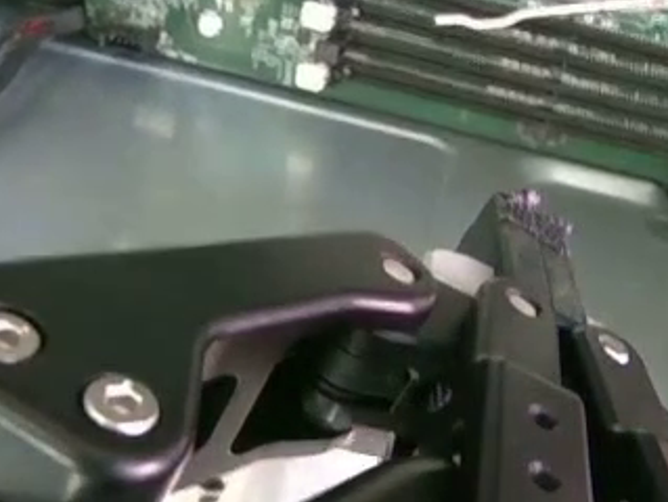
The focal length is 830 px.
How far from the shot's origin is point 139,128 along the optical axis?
0.267 m

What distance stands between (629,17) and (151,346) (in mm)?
220

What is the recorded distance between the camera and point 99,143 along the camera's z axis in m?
0.256

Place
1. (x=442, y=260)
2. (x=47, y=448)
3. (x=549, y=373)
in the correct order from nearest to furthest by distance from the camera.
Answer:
(x=47, y=448)
(x=549, y=373)
(x=442, y=260)

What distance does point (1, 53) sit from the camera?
268 mm

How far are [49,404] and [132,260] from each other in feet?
0.083

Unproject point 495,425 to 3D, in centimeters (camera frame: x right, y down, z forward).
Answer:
(1.7, 1.8, 8.5)

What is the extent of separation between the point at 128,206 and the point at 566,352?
144mm

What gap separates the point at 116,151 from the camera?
253 millimetres

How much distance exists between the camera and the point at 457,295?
0.121m

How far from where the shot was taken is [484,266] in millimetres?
136

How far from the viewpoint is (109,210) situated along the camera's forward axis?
227 millimetres

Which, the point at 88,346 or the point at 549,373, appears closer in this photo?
the point at 88,346

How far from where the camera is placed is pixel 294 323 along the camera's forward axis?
99mm

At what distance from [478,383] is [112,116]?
0.667ft

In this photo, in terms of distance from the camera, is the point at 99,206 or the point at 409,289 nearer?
the point at 409,289

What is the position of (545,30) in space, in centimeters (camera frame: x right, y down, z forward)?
(6.8, -7.1, 26.3)

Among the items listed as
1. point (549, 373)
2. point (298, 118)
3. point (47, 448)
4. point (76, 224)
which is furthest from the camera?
point (298, 118)

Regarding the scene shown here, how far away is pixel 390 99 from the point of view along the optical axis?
288mm

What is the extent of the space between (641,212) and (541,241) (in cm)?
14.7

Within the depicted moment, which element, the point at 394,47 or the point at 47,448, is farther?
the point at 394,47

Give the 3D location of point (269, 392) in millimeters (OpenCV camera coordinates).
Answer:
(-8, 19, 110)

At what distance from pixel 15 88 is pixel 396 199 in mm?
124
